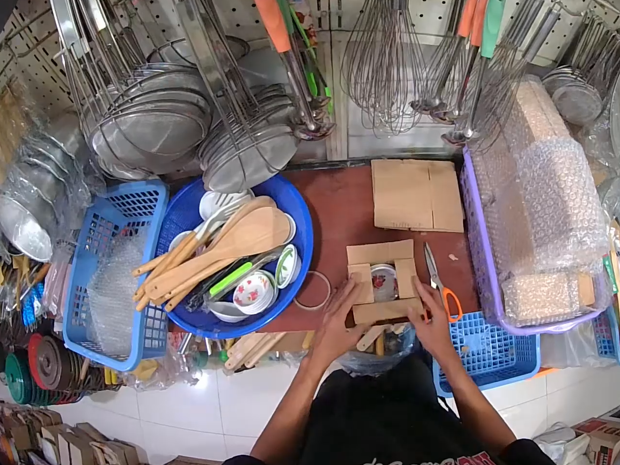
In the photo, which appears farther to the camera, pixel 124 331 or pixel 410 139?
pixel 410 139

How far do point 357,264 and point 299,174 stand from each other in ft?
0.998

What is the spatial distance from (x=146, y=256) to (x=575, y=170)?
2.522 feet

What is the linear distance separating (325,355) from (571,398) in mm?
2510

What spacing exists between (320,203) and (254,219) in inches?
7.00

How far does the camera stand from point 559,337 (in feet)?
2.464

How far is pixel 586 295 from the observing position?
0.396 m

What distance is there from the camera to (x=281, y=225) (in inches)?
24.97

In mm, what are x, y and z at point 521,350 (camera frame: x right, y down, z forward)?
(789, 447, 855)

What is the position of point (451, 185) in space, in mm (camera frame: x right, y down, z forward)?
(328, -116, 638)

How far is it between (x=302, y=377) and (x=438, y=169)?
1.800 feet

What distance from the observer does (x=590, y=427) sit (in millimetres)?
794

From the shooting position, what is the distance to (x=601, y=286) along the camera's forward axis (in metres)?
0.398

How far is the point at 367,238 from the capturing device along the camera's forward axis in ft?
2.131

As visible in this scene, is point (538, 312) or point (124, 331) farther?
point (124, 331)

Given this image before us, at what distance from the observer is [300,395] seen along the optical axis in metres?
0.444

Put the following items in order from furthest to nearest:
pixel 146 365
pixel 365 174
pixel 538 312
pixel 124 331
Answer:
1. pixel 146 365
2. pixel 365 174
3. pixel 124 331
4. pixel 538 312

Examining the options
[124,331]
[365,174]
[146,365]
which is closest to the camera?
[124,331]

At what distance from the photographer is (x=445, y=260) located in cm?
62.1

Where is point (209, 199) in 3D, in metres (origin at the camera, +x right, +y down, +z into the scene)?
(-0.228, -0.076, 0.641)

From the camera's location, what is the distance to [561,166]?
29.5 cm

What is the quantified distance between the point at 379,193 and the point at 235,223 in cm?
31.7

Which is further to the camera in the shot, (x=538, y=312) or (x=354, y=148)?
(x=354, y=148)
